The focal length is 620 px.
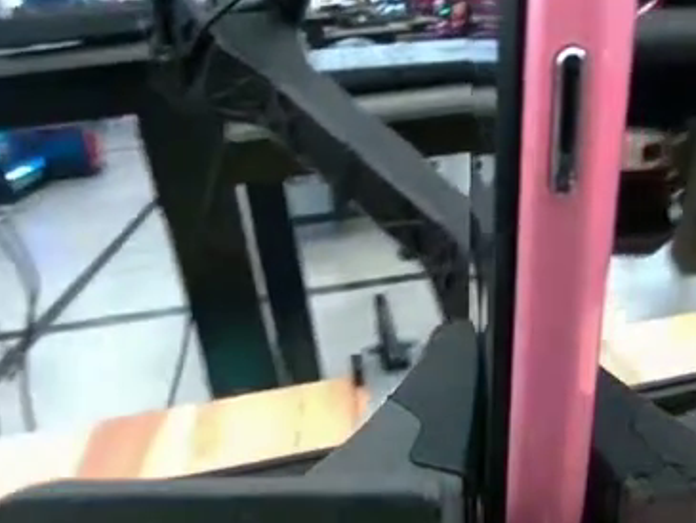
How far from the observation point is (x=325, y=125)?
35.5cm

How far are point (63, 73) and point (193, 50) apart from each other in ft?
0.80

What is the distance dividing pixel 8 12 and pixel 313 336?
0.75m

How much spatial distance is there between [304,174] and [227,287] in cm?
14.5

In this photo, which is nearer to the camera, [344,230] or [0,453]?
[0,453]

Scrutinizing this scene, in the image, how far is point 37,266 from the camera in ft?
10.14

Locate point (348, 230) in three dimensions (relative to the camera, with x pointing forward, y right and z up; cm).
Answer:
(287.0, 1.0, 14.4)

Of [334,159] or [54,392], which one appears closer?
[334,159]

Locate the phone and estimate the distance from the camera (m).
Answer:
[557, 184], 0.055 m

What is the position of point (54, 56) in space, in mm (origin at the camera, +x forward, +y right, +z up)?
(566, -247, 175)

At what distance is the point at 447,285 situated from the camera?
32.4 centimetres

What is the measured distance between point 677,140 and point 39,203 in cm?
445.8

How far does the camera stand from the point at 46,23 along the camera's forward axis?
21.86 inches

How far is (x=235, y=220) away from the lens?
639 mm

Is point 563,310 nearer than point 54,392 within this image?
Yes

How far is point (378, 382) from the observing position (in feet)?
1.53

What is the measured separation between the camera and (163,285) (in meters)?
2.70

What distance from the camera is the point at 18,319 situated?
8.472ft
